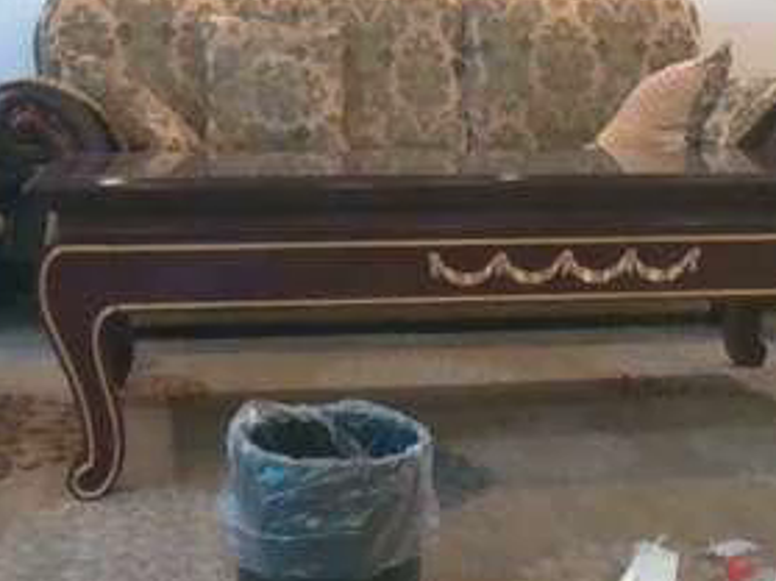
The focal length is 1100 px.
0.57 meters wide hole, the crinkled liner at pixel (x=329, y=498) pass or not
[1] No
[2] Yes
2
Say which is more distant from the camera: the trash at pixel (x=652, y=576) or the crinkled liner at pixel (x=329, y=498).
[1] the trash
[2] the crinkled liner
1
